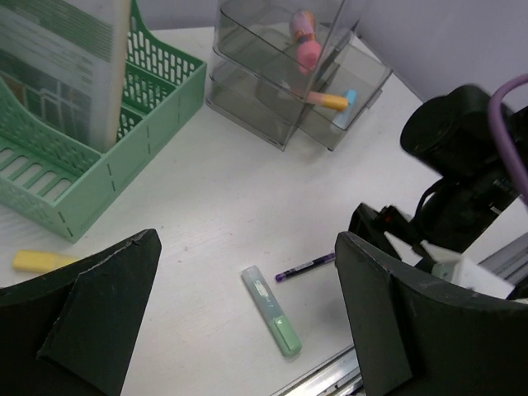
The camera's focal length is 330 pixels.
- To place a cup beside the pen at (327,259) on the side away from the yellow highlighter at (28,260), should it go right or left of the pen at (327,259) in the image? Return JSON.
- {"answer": "right"}
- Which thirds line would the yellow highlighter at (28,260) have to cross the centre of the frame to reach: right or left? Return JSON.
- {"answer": "right"}
